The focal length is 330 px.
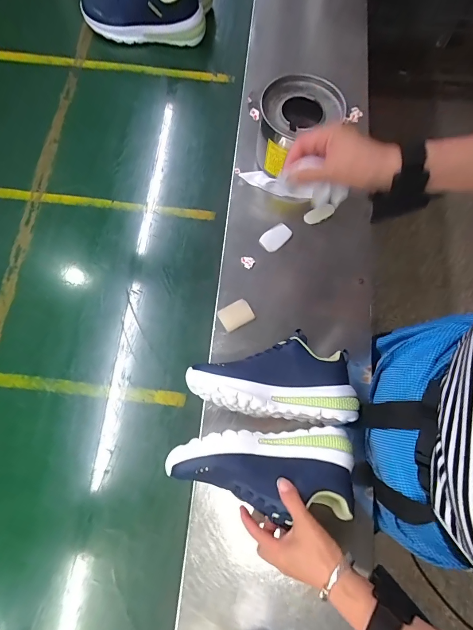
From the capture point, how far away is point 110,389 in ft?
1.778

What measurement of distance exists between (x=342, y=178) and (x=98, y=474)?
1.783 ft

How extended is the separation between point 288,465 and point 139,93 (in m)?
0.806

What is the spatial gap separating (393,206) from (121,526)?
58.8 centimetres

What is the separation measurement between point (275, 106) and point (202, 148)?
0.602 ft

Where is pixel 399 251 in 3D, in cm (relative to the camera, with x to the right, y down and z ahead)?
(59.9, -23.5, 120.6)

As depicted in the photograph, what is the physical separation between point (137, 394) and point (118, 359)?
6.9cm

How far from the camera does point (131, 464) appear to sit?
518 mm

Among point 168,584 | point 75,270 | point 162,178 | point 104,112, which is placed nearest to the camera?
point 168,584

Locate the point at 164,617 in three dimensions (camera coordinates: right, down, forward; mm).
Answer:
(-101, 429, 464)

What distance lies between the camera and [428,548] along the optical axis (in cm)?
38.3

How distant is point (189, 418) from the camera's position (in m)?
0.541

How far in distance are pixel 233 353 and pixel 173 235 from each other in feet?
0.851

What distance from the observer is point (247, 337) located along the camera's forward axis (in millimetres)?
556

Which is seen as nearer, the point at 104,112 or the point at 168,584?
the point at 168,584

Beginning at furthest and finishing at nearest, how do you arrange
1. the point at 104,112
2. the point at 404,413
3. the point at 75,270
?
1. the point at 104,112
2. the point at 75,270
3. the point at 404,413

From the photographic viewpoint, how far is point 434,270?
4.654 feet

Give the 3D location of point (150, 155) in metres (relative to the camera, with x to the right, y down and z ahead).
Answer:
(-0.177, -0.329, 0.674)

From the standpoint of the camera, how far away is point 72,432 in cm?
52.8

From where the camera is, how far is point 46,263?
60.2 cm

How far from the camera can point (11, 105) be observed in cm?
80.0

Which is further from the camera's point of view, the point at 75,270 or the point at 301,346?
the point at 75,270
